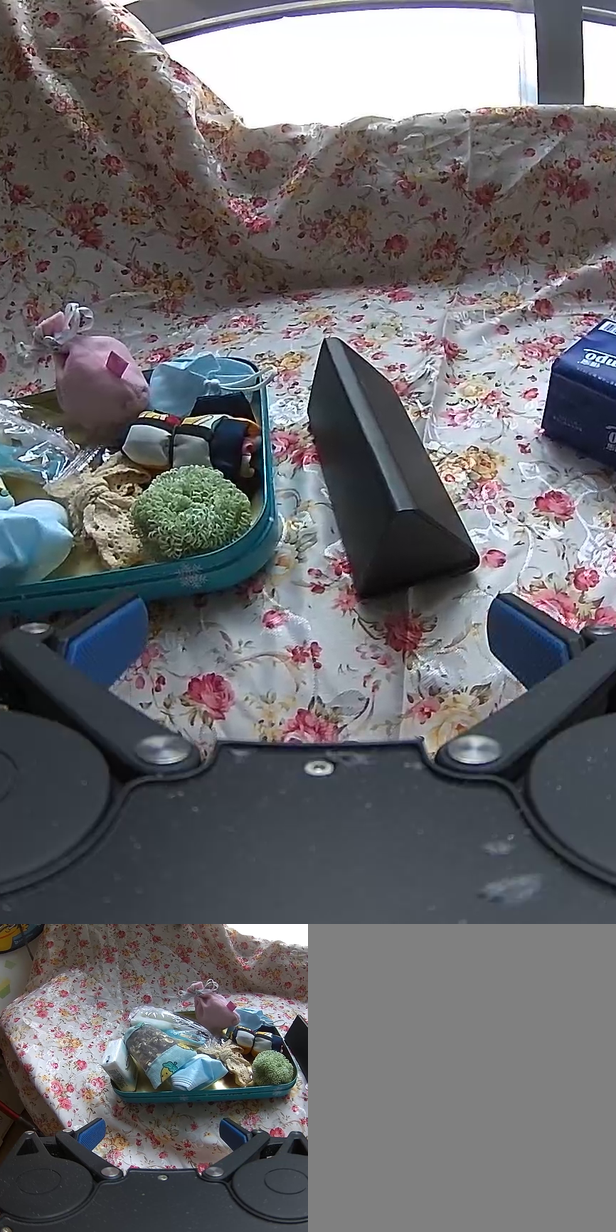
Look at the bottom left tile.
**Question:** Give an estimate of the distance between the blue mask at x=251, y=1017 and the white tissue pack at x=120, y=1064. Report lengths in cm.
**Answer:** around 24.0 cm

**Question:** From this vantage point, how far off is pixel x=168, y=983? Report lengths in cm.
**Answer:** around 42.9 cm

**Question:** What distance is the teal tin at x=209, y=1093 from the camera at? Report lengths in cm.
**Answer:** around 21.9 cm

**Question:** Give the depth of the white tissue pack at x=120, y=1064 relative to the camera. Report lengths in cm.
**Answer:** around 24.2 cm

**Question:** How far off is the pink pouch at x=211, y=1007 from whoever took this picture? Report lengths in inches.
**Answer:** around 10.7 in

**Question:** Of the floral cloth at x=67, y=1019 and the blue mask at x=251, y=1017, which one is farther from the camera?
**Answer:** the floral cloth

